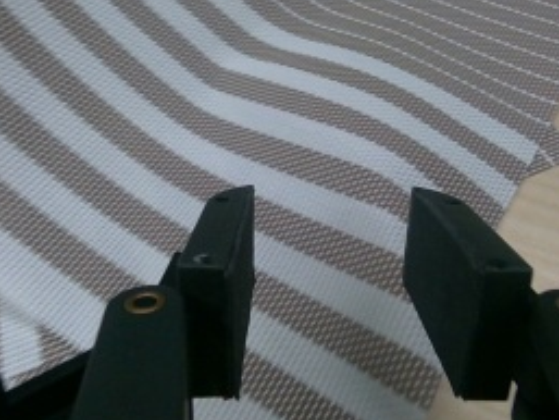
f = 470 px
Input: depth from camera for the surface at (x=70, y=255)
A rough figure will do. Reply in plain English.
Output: The scene depth at the surface at (x=70, y=255) is 6 in.
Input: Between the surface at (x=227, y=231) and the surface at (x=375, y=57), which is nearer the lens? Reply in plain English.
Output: When the surface at (x=375, y=57) and the surface at (x=227, y=231) are compared by distance to the camera, the closer is the surface at (x=227, y=231).
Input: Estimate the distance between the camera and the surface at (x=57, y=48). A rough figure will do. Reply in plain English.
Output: In camera coordinates, the surface at (x=57, y=48) has a depth of 8 in.
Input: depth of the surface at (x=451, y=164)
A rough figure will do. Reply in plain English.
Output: The surface at (x=451, y=164) lies at roughly 7 in from the camera.
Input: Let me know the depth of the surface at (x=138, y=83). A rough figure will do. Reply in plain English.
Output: Looking through the camera, the surface at (x=138, y=83) is about 8 in away.
